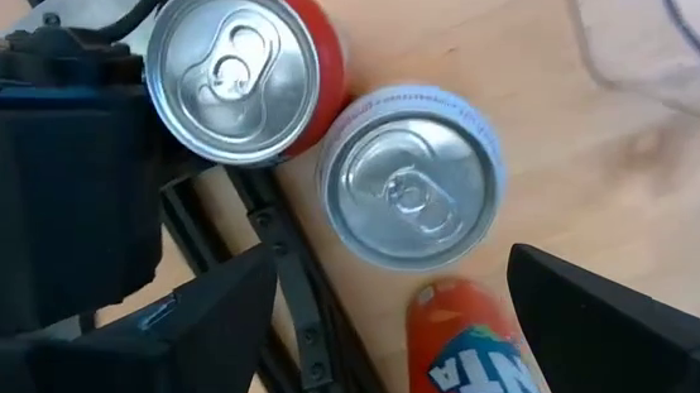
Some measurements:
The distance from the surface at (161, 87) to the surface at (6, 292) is three inches.
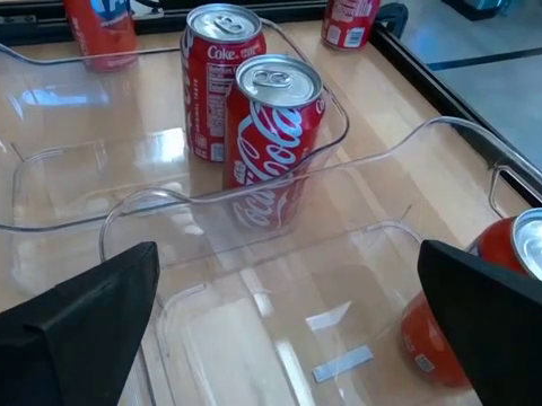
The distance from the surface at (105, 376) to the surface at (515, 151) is seventeen inches.
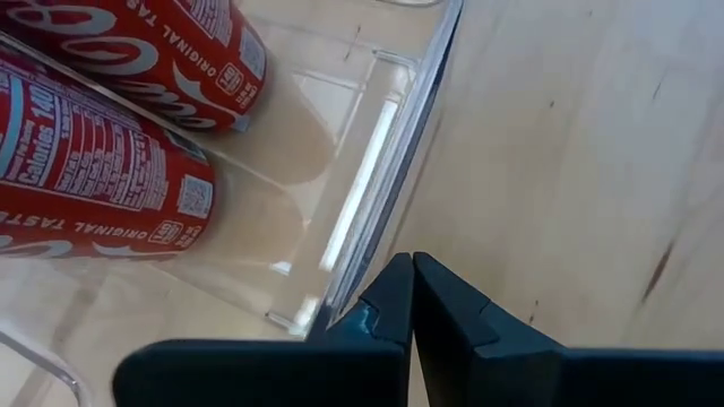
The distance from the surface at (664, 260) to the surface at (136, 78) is eight inches.
